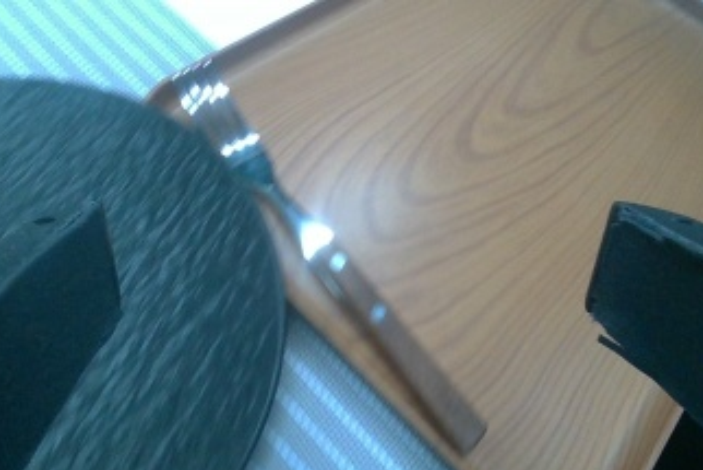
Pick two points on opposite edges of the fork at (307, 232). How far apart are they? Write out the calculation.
Actual span ≈ 21.3 cm
Endpoints: (184, 71), (471, 448)
Span in the image = sqrt((471 - 184)^2 + (448 - 71)^2) = 474 px
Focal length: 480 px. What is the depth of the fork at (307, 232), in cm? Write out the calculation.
Distance from the camera = focal length * actual span / span in the image = 480 * 21.3 / 474 = 21.6 cm
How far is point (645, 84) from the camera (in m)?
0.302
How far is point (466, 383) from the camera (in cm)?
19.6
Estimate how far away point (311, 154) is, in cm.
23.4
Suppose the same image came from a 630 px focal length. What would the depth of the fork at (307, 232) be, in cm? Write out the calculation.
Distance from the camera = focal length * actual span / span in the image = 630 * 21.3 / 474 = 28.3 cm
